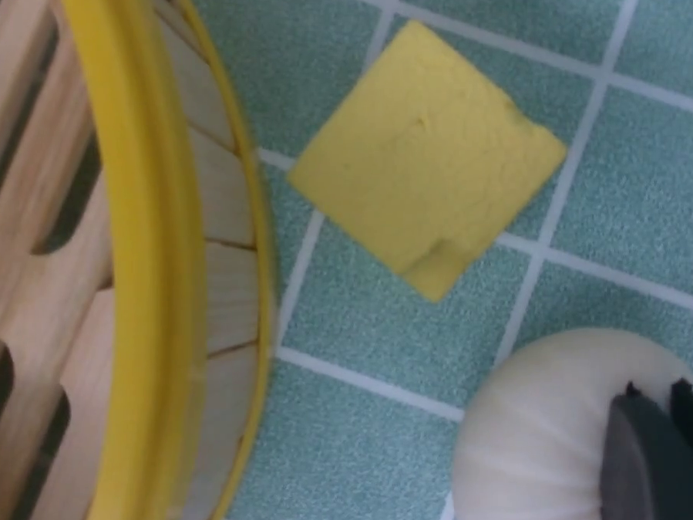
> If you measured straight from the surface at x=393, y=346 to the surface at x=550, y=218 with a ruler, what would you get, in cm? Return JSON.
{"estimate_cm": 4.6}
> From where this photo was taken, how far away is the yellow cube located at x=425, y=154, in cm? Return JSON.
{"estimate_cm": 12.5}
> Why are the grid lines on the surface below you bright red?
The grid lines aren't red; they are white or pale.
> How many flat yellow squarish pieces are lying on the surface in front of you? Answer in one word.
One
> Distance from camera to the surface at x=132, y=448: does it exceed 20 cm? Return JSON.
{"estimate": false}
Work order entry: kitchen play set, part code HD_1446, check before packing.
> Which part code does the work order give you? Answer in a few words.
HD_1446
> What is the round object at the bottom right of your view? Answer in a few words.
A white, pleated bun-like item
